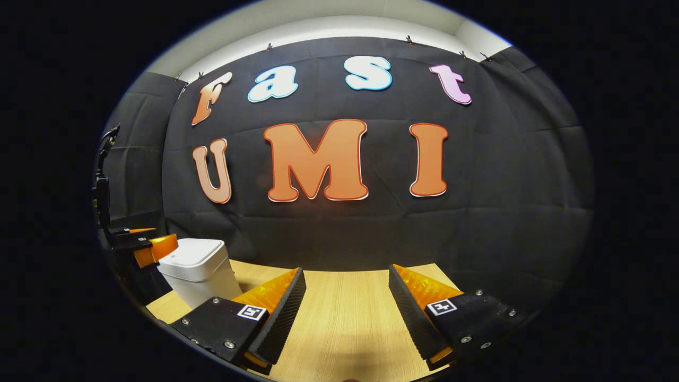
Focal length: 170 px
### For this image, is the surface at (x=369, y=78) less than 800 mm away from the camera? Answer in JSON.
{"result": true}

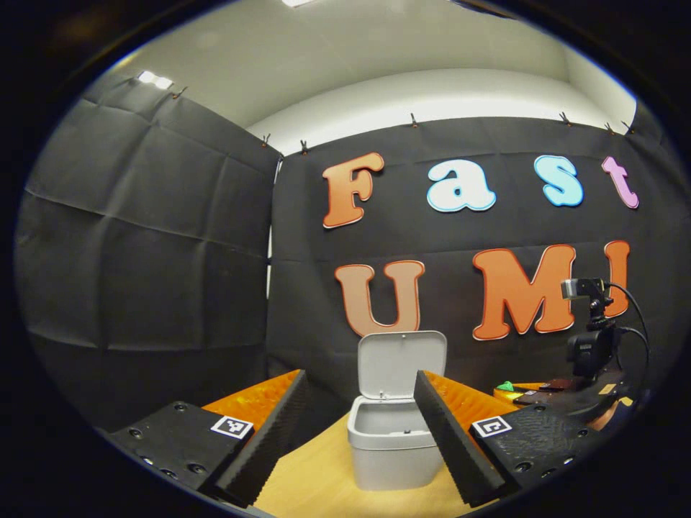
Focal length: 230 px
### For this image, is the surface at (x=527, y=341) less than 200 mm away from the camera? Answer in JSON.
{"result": false}

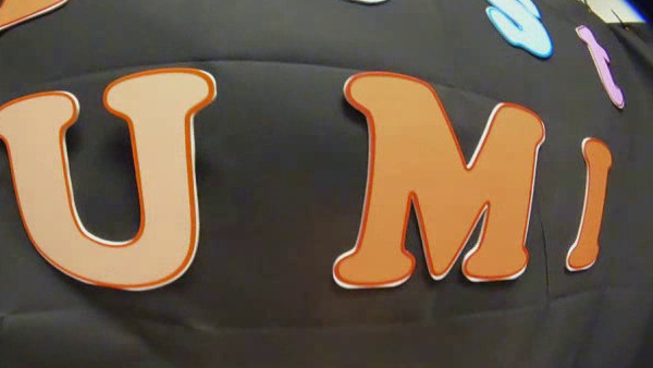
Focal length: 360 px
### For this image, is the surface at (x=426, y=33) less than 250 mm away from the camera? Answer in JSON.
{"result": false}

